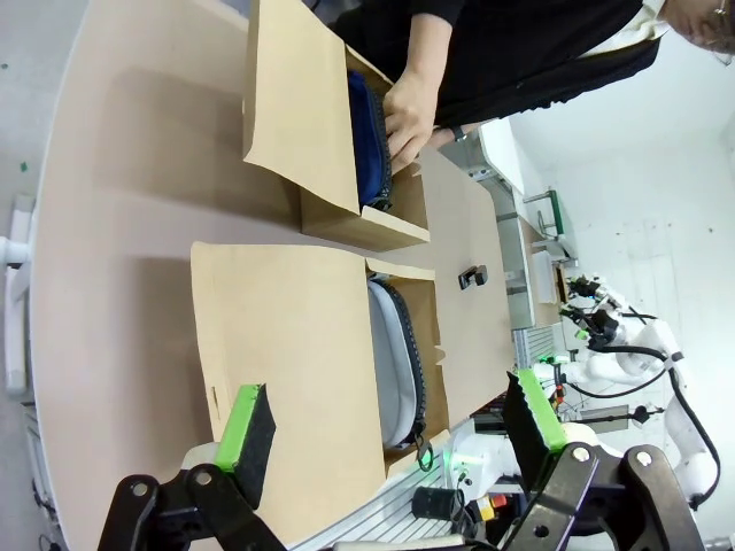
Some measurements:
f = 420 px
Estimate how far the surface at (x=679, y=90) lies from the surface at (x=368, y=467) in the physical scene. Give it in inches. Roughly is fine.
124in

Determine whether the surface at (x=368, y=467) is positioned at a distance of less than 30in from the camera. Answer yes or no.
Yes

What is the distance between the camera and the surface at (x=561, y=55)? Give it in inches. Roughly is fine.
23in

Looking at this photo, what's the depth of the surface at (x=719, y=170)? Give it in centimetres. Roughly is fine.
231cm

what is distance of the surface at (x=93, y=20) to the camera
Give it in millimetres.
275mm

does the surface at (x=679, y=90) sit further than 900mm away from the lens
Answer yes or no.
Yes

